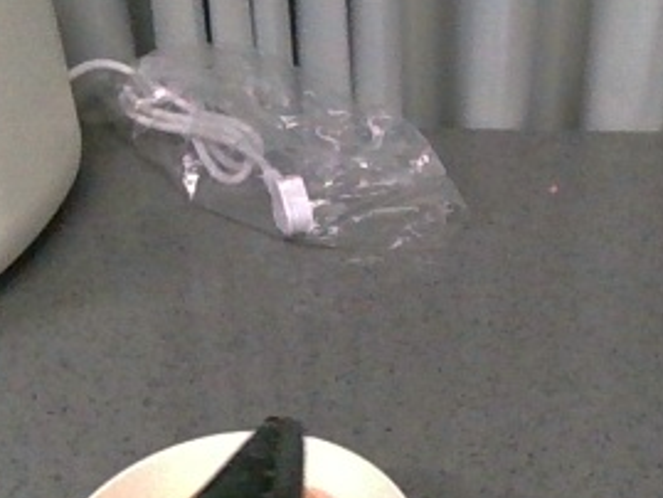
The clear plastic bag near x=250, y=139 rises 5.7 cm from the tabletop.
